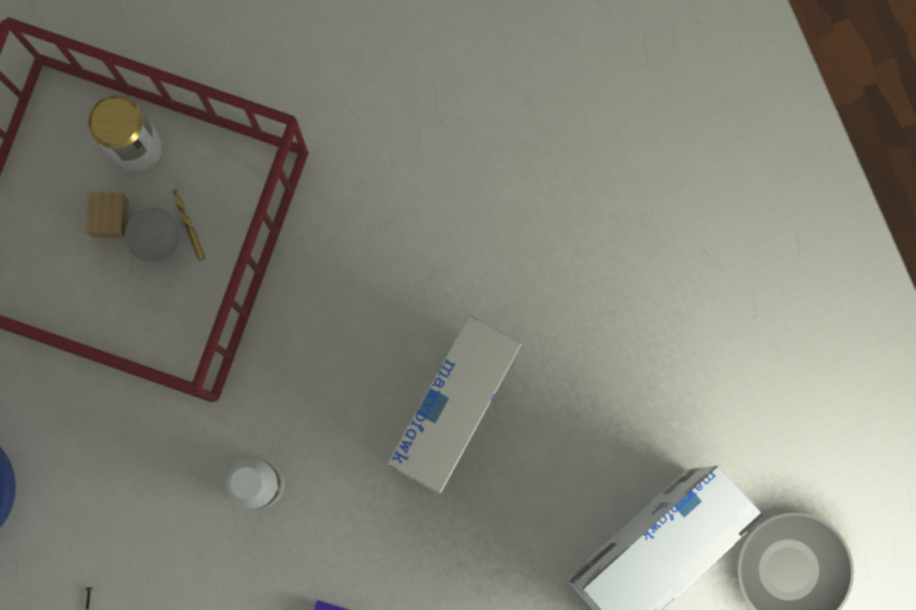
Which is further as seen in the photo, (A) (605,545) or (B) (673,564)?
(A) (605,545)

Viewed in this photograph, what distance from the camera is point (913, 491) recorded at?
6.126 ft

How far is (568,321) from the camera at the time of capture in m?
1.881

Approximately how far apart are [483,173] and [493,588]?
0.429m

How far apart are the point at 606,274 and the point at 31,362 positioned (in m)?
0.600

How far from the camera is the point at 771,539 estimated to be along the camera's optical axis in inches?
72.90

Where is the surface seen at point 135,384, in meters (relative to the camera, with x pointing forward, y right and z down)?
(1.868, -0.332, 0.082)

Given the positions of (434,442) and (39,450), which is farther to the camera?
(39,450)

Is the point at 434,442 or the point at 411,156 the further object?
the point at 411,156

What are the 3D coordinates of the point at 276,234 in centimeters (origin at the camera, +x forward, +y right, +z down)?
(187.5, -18.8, -7.2)

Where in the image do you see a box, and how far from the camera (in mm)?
(667, 543), 1650 mm

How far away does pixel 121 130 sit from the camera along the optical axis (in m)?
1.761

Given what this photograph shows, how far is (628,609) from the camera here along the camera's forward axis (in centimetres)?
164.3

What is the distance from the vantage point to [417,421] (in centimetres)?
165.0

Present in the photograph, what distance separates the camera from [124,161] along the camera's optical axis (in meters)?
1.829

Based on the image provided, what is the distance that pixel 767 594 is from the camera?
184.7cm

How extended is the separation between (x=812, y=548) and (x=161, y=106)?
2.662 feet

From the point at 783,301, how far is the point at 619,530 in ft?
0.960
